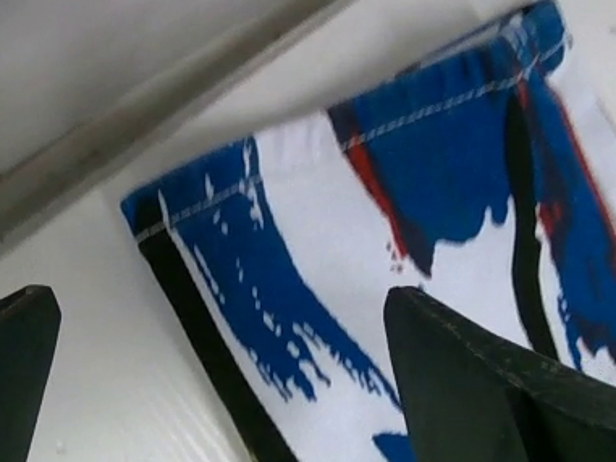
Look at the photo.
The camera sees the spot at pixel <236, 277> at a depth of 211 millimetres.
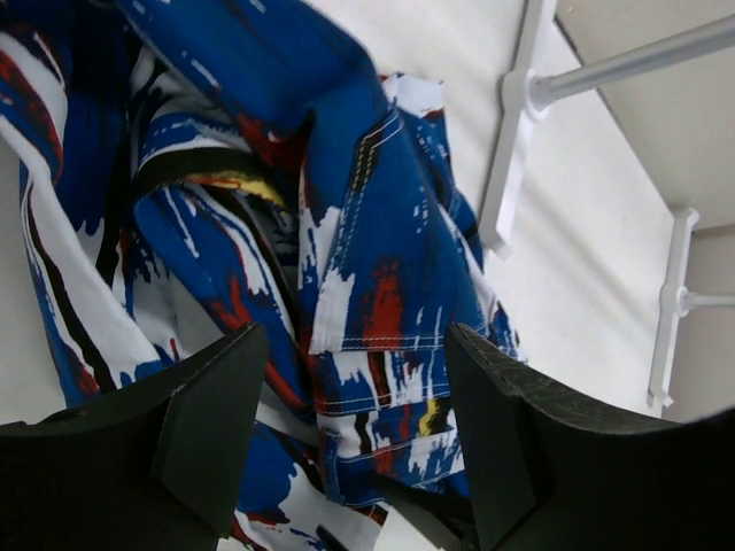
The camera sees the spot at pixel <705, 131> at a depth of 673 millimetres.
